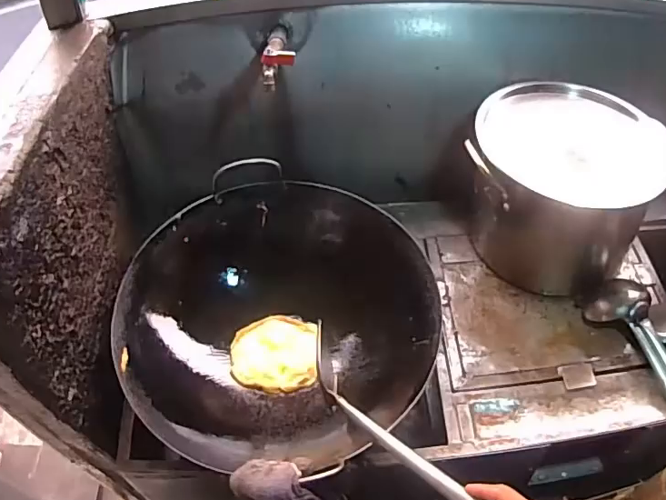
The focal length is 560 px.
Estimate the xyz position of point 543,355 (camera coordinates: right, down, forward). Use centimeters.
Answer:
(31.9, 16.3, 80.5)

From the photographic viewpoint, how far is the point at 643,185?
2.477 ft

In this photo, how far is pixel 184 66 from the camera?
902 millimetres

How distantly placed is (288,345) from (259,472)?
29.0 cm

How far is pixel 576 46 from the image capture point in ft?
2.950

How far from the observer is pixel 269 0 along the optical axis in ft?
2.919

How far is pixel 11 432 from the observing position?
1.787 meters

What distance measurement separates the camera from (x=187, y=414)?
755 millimetres

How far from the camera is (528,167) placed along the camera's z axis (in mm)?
777

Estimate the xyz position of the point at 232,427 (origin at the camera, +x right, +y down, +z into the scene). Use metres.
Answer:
(-0.148, 0.247, 0.756)

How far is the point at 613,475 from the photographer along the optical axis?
2.635ft

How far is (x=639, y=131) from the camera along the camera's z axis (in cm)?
79.0

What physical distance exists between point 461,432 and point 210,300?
0.437m

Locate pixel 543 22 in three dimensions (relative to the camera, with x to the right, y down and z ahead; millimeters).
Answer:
(366, -414, 894)
